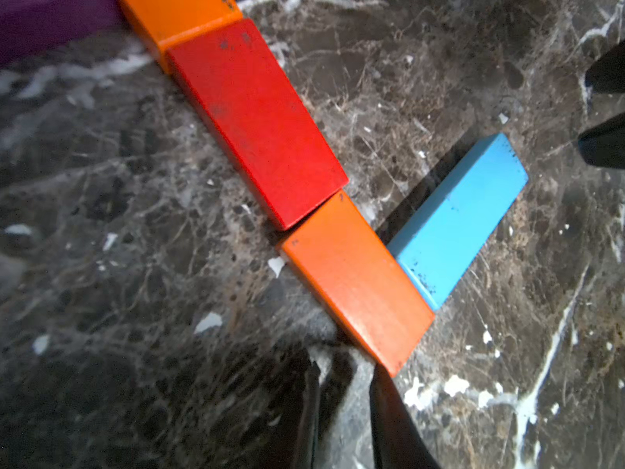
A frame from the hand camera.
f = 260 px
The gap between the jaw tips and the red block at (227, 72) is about 10cm.
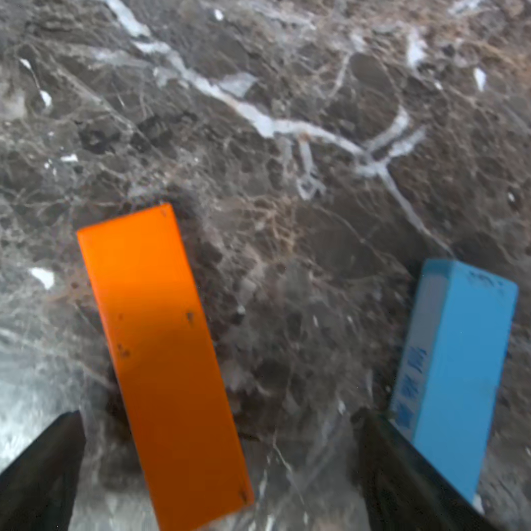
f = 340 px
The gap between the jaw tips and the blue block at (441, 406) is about 8cm.
